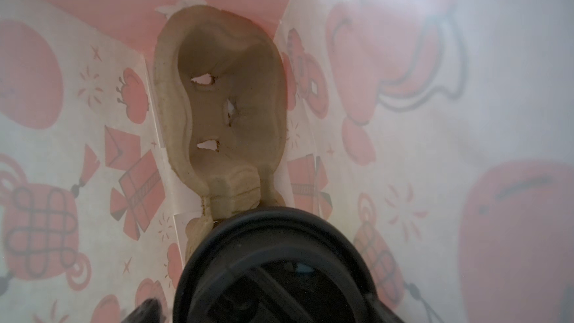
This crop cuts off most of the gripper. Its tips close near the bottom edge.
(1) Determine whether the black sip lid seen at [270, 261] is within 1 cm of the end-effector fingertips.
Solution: No
